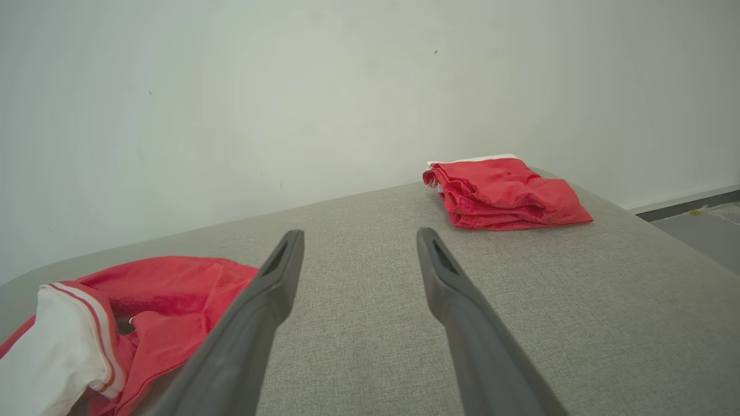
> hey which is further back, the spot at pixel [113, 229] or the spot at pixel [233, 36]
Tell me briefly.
Looks like the spot at pixel [113, 229].
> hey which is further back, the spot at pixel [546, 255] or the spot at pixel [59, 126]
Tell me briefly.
Looks like the spot at pixel [59, 126].
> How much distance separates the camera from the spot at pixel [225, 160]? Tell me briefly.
The camera is 60.7 centimetres from the spot at pixel [225, 160].
